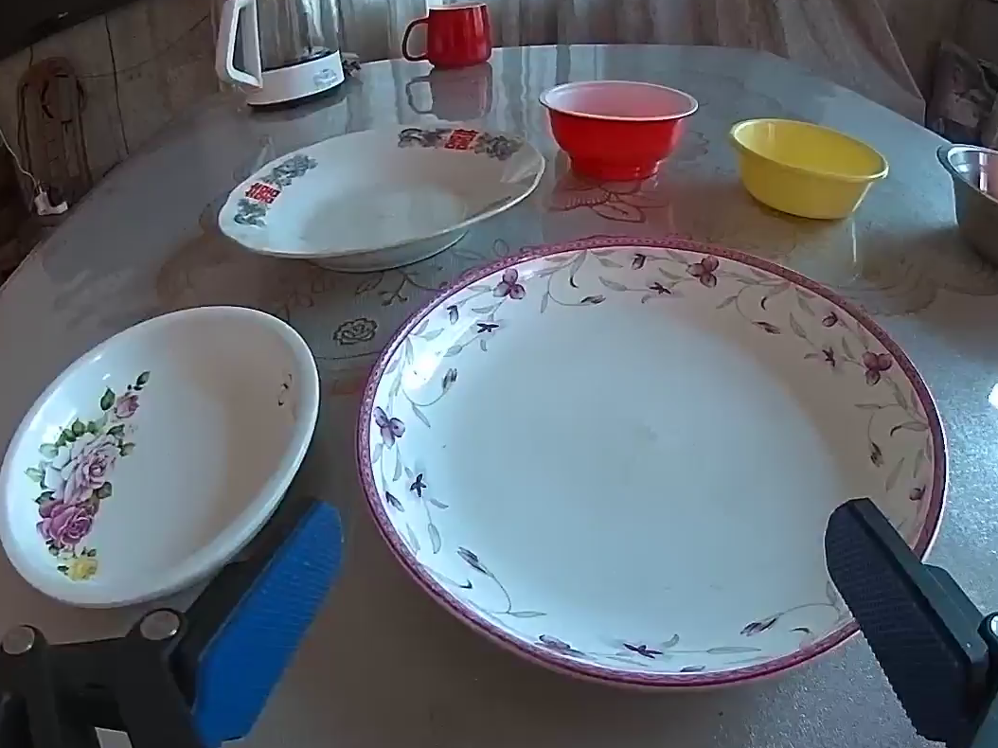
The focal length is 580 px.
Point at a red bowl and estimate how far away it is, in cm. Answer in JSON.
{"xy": [618, 127], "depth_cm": 36.4}
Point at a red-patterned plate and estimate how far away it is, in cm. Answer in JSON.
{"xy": [383, 199], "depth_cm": 37.0}
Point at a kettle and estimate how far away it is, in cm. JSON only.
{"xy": [283, 36], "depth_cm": 56.5}
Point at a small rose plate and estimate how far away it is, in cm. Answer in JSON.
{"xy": [161, 454], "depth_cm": 18.5}
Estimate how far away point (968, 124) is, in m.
2.08
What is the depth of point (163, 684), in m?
0.05
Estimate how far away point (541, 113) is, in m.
0.54
